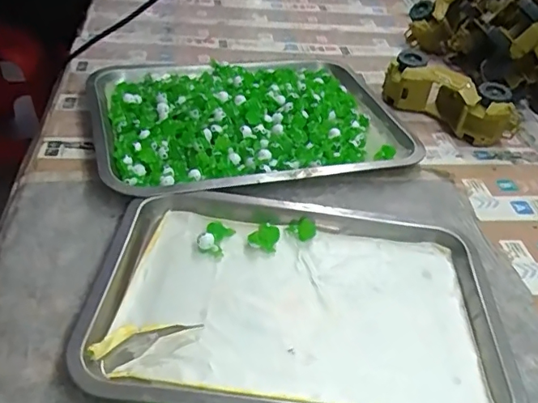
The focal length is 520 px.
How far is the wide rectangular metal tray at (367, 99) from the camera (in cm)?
62.3
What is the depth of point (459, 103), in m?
0.63
